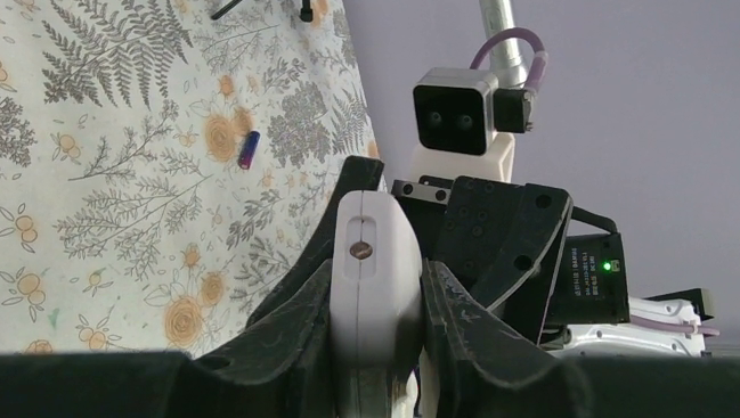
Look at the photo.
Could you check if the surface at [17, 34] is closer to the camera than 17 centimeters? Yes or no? no
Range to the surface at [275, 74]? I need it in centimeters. approx. 56.6 centimeters
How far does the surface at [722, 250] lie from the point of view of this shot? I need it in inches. approx. 28.4 inches
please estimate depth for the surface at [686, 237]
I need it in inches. approx. 28.8 inches
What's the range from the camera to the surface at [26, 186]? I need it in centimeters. approx. 30.7 centimeters
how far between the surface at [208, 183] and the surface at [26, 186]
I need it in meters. approx. 0.158 meters
